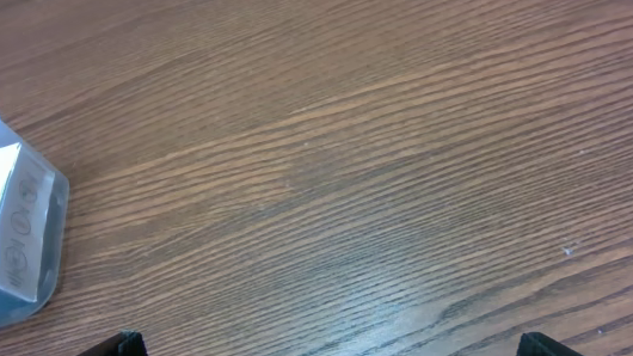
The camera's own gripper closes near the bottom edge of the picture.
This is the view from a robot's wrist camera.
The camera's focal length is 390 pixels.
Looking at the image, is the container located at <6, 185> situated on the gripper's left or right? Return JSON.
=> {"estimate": "left"}
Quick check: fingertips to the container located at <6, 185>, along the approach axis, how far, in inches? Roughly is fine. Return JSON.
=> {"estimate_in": 6}
